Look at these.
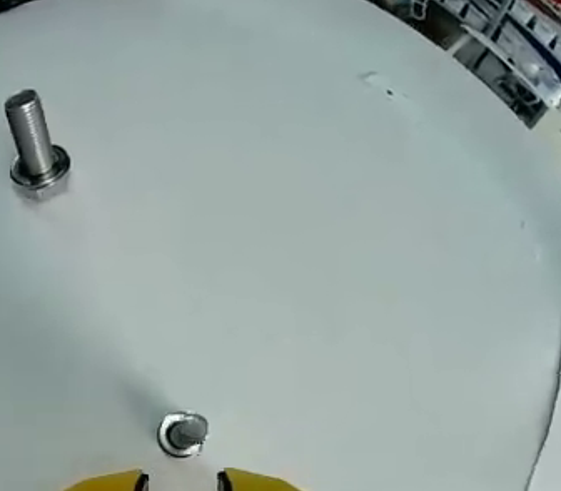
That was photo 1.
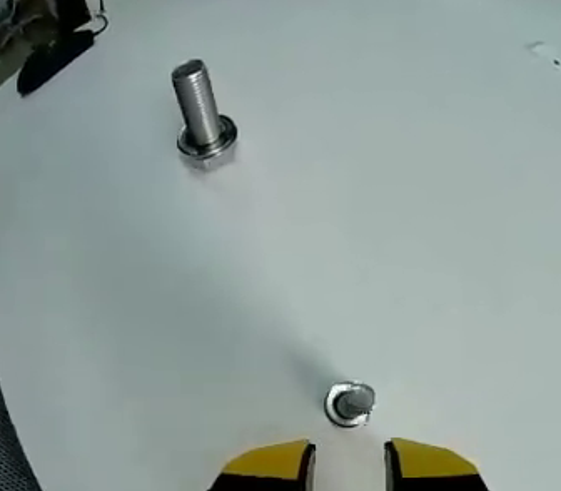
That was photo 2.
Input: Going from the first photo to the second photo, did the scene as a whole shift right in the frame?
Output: Yes
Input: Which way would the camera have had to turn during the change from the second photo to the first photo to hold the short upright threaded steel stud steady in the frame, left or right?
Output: Left
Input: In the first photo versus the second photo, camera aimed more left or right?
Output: Right
